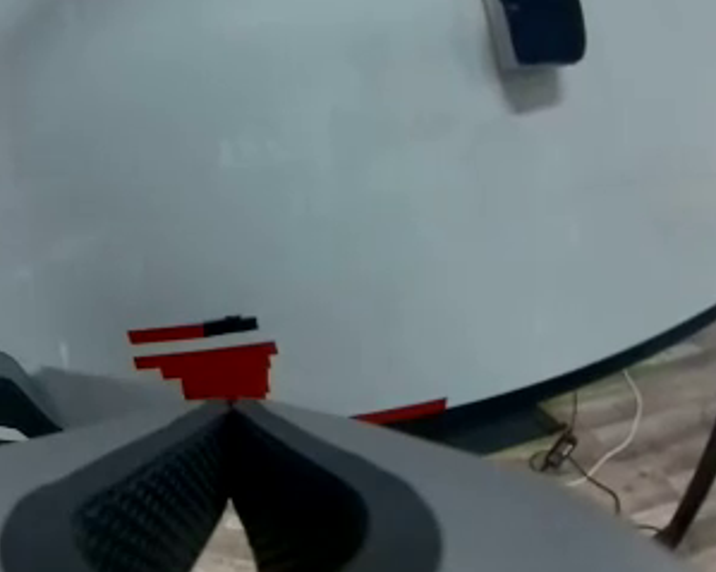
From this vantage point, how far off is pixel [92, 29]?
Roughly 15.4 centimeters from the viewpoint.
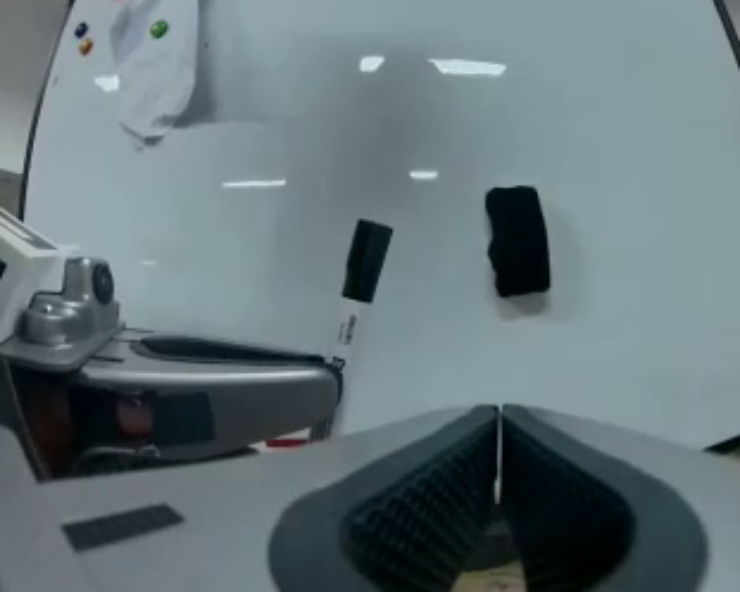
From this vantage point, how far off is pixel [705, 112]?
Roughly 28.2 centimeters from the viewpoint.
